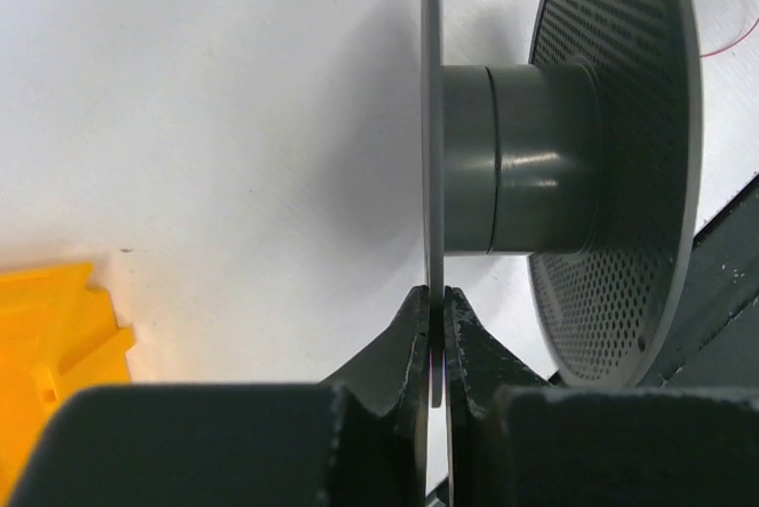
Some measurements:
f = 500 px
the dark perforated spool at x=614, y=25 approach depth from fingertips: 7cm
the yellow bin at x=42, y=341 distance along gripper axis: 4cm
the dark perforated spool at x=614, y=25 sideways correction: right: 5cm
